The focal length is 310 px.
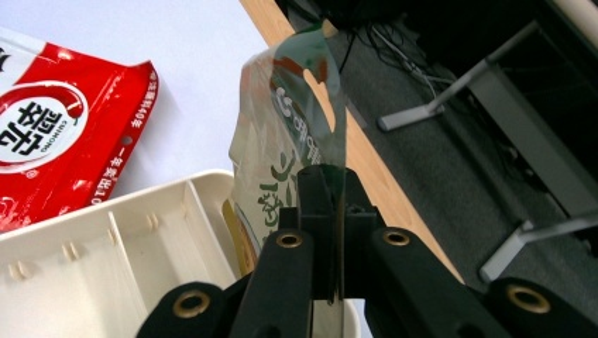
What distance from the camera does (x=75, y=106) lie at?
238 millimetres

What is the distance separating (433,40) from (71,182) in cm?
205.8

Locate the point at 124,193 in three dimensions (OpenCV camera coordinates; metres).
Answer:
(-0.133, 0.019, 0.233)

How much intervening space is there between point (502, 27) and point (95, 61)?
184.6 centimetres

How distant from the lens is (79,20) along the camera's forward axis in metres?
0.283

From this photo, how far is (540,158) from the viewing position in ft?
4.339

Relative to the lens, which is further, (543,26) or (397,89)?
(397,89)

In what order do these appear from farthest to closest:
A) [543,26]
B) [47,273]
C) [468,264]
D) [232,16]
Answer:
[468,264]
[543,26]
[232,16]
[47,273]

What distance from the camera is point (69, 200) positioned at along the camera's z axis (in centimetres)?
19.8

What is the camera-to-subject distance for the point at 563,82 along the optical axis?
1.374 metres

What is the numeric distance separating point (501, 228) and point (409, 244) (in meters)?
1.716

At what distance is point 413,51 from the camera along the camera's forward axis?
1867mm

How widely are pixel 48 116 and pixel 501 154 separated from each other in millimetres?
2050

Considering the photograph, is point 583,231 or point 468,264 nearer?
point 468,264

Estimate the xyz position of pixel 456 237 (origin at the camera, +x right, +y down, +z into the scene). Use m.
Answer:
(0.683, 0.296, 1.323)

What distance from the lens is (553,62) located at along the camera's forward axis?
4.439 ft

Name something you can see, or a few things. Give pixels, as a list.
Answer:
- packet [282,127]

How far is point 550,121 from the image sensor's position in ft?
4.328
